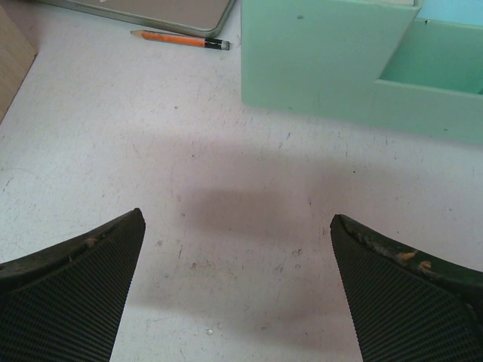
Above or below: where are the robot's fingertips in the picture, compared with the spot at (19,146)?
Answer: below
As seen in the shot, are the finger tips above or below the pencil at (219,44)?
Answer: below
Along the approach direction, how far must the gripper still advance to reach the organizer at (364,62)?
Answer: about 8 cm
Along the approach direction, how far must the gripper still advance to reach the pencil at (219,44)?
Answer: about 16 cm
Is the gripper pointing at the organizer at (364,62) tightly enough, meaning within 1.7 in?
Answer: no
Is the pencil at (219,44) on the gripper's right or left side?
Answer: left
